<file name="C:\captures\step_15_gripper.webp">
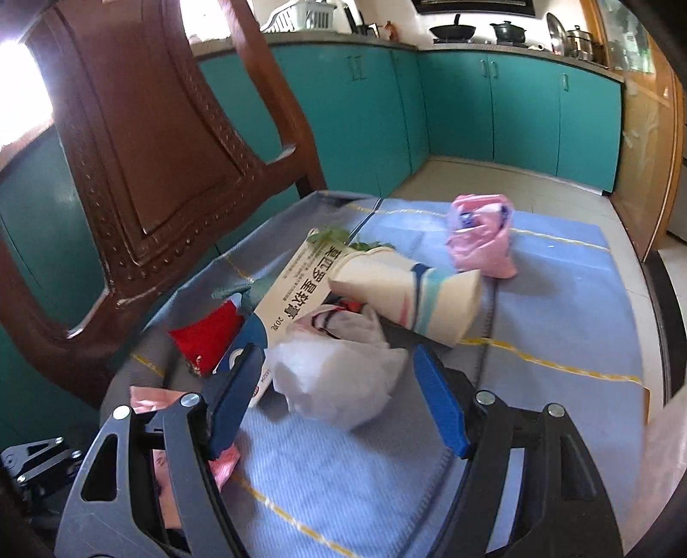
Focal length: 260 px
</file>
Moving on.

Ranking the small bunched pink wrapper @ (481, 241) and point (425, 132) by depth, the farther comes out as point (425, 132).
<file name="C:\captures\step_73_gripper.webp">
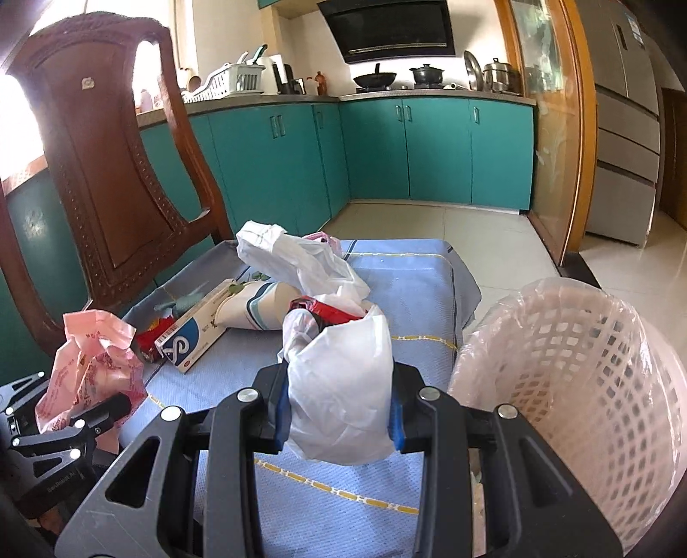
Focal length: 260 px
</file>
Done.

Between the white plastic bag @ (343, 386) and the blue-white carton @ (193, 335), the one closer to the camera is the white plastic bag.
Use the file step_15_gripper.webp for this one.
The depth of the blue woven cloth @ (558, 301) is sixteen centimetres.
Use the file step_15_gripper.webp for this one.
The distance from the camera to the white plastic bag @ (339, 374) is twelve centimetres.
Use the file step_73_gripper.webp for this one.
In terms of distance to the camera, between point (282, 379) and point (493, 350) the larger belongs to point (493, 350).
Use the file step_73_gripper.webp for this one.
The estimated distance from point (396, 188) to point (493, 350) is one hundred seventy-one centimetres.
